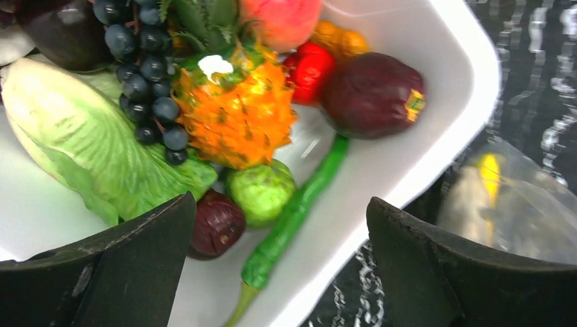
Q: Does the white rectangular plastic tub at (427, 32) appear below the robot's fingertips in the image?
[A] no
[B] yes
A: A
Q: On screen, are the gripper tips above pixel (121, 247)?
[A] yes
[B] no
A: A
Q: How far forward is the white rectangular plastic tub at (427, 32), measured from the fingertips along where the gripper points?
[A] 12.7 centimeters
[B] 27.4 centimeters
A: A
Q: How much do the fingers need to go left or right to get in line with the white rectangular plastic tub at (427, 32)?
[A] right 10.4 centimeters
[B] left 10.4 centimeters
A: A
